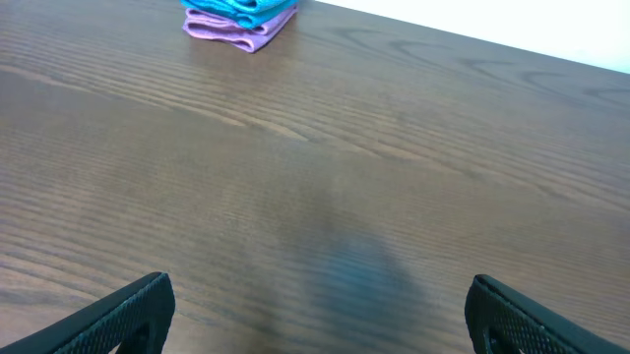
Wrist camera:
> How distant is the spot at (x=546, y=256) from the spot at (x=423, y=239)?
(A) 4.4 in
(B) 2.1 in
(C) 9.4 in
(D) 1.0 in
(A) 4.4 in
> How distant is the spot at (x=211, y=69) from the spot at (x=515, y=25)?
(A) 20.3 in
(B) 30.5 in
(A) 20.3 in
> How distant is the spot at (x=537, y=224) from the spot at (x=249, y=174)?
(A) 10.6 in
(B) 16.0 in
(A) 10.6 in
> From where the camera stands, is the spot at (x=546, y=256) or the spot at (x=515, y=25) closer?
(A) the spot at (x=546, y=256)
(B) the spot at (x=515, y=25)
(A) the spot at (x=546, y=256)
